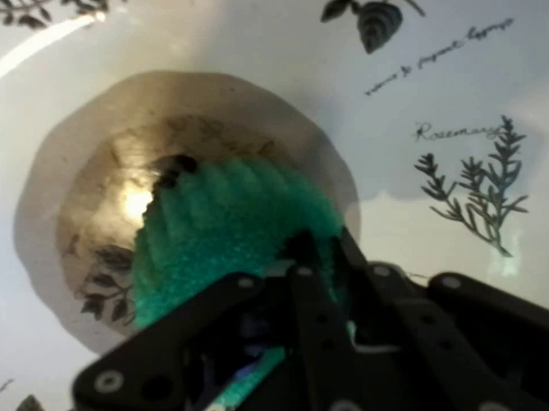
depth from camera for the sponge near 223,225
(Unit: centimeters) about 14.1 centimeters
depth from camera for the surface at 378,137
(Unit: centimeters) about 17.6 centimeters
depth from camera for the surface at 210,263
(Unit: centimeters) about 14.2 centimeters
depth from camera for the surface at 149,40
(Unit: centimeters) about 15.1 centimeters
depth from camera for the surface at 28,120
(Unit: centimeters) about 15.5 centimeters
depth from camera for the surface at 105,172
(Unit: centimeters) about 16.8 centimeters
